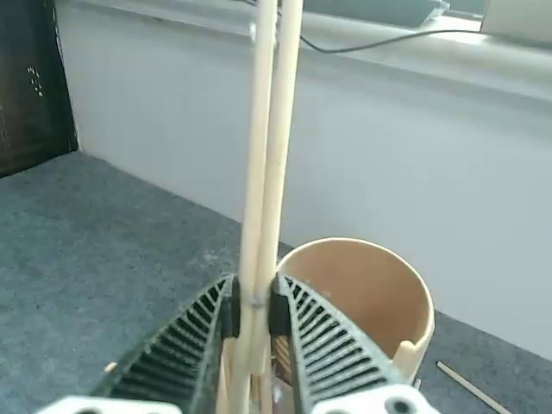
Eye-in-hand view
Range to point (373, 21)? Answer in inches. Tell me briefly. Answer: Point (373, 21) is at a depth of 12.7 inches.
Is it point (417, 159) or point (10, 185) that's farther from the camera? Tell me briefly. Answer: Measured from the camera, the farther of point (417, 159) and point (10, 185) is point (10, 185).
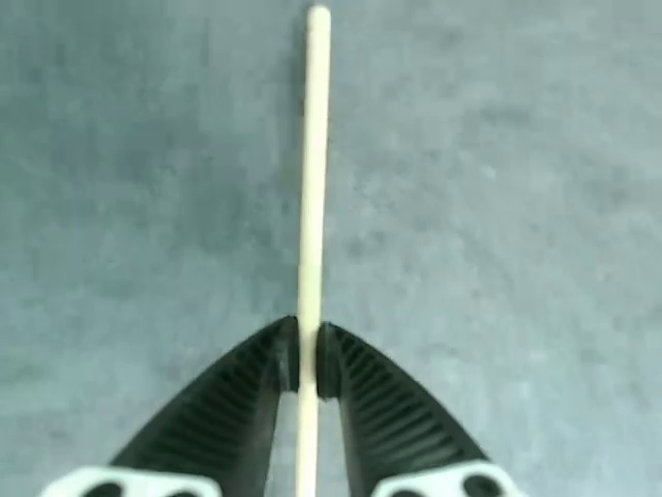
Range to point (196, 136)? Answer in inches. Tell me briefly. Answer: Point (196, 136) is at a depth of 5.1 inches.
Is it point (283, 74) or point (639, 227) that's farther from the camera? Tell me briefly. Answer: Measured from the camera, the farther of point (283, 74) and point (639, 227) is point (639, 227).
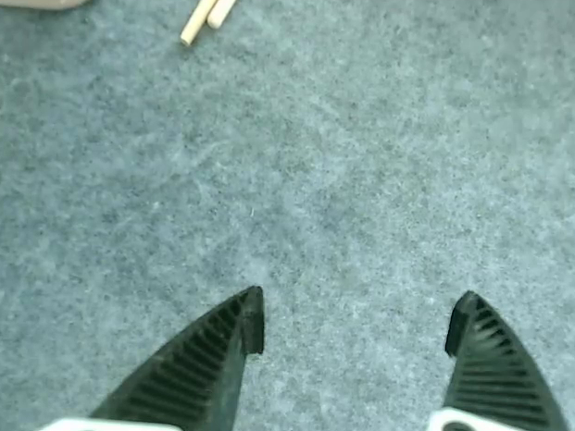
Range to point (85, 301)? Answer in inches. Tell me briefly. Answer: Point (85, 301) is at a depth of 5.9 inches.
